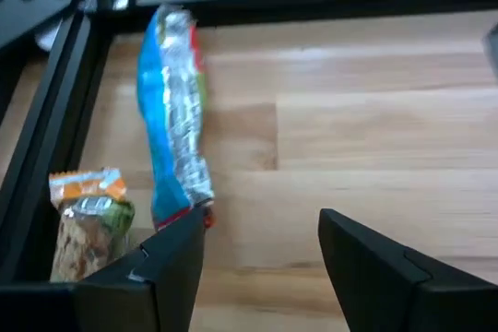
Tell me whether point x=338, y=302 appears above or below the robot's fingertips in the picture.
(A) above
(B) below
B
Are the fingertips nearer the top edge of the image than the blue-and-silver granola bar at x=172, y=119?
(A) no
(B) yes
A
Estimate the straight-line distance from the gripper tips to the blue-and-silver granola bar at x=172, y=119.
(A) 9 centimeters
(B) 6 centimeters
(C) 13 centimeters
B
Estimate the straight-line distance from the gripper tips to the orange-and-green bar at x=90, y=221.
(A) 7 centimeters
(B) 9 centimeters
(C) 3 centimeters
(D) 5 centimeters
A
